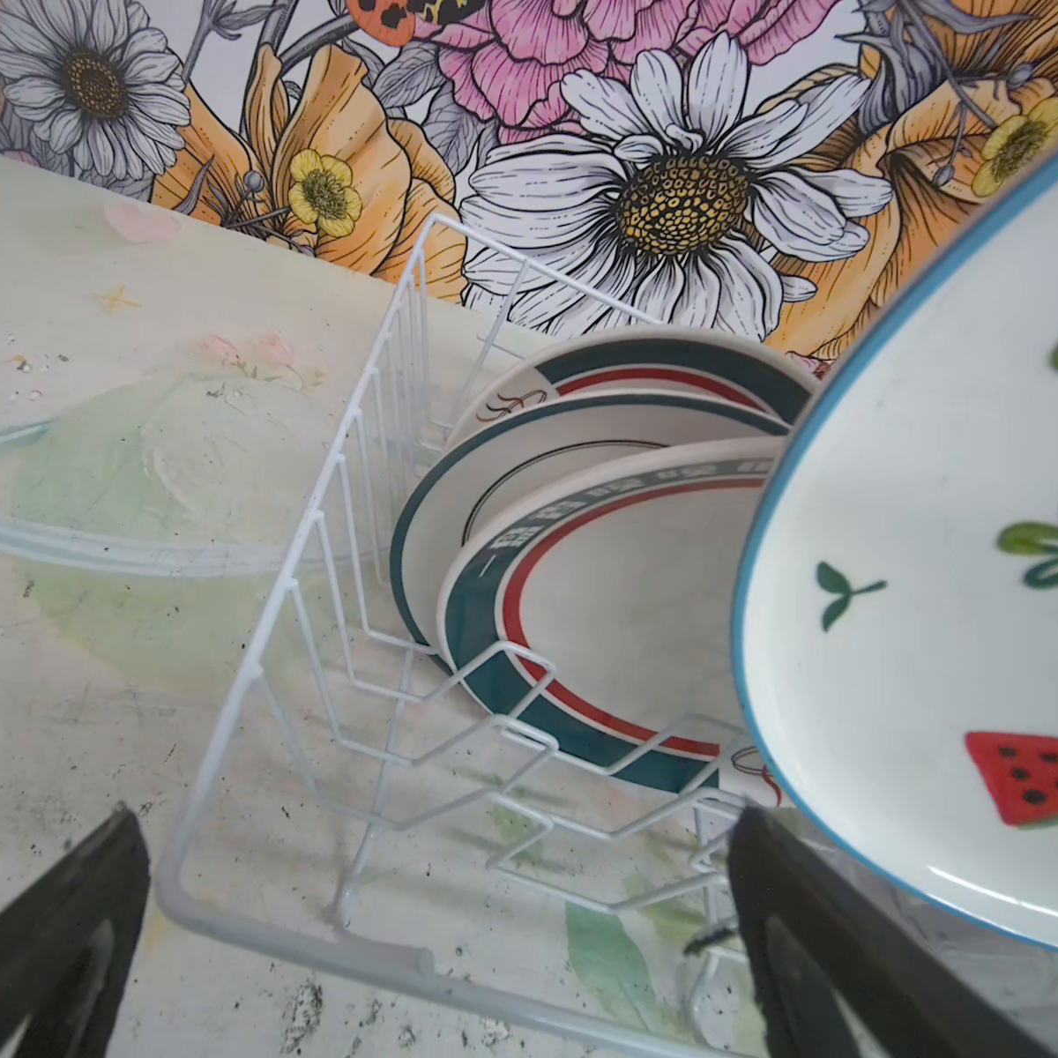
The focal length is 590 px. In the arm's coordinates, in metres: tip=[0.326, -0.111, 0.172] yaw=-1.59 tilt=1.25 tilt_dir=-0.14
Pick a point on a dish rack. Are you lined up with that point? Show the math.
Dish rack: at (377, 721)
Where the gripper would land, going straight down: (279, 997)
Offset right in the picture ~ 0.026 m
Offset up in the picture ~ 0.094 m
Picture right, in the arm's axes = (cos(yaw), sin(yaw)) = (cos(-1.59), sin(-1.59)) = (-0.019, -1.000)
Picture up, in the arm's axes = (-sin(yaw), cos(yaw)) = (1.000, -0.019)
Move = offset right * picture right + offset up * picture up = 0.026 * (-0.019, -1.000) + 0.094 * (1.000, -0.019) = (0.094, -0.028) m
New position = tip + move = (0.326, -0.111) + (0.094, -0.028) = (0.420, -0.139) m
Distance to move = sqrt(0.094**2 + (-0.028)**2) = 0.098 m
Lined up (within 0.02 m)? 0.098 >= 0.02, so no
